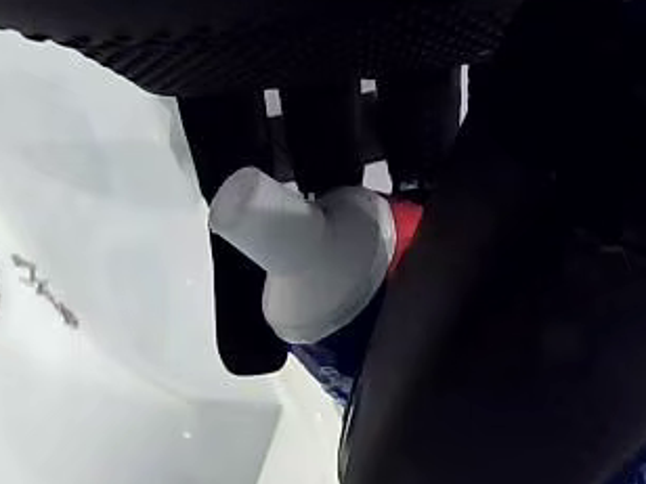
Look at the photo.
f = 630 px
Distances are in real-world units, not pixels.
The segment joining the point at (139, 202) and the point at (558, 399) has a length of 492 mm.
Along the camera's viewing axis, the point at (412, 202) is 116 mm out.
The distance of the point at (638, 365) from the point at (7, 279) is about 525 mm.
